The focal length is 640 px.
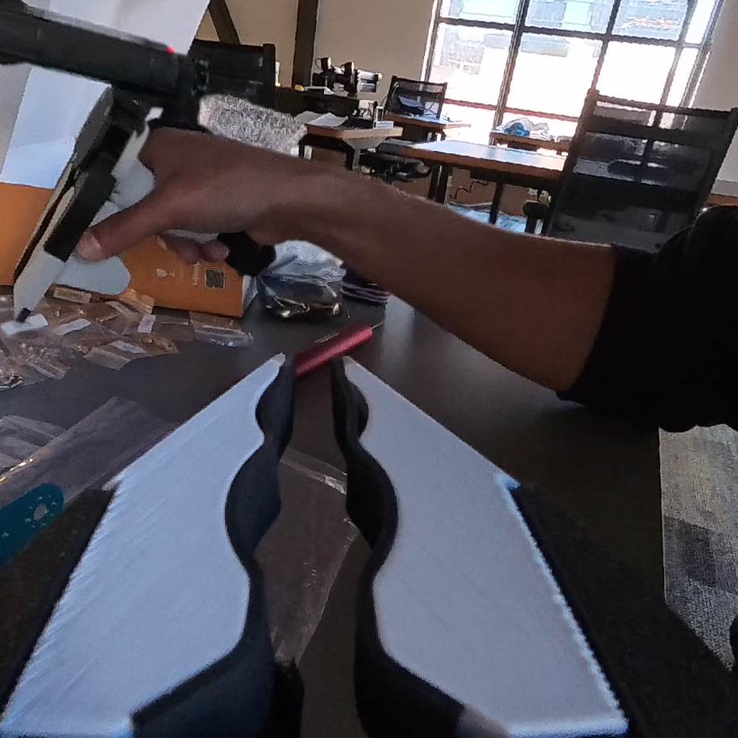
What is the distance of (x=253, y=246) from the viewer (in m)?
0.437

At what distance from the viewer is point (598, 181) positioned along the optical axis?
2224 millimetres

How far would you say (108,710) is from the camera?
0.060 metres

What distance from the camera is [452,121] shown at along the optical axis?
4401 mm

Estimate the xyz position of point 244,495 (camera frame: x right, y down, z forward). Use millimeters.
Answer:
(-19, 19, 92)

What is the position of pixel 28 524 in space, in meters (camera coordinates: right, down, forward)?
(-0.144, 0.067, 0.255)

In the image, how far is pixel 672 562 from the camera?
62.18 inches

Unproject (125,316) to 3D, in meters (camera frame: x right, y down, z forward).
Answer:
(-0.196, -0.039, 0.504)

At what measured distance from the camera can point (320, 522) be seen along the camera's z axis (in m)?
0.304

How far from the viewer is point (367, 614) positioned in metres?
0.073

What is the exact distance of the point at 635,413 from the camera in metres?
0.449

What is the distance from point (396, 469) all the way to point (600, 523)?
11.16 inches

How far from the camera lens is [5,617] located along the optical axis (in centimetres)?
6.9
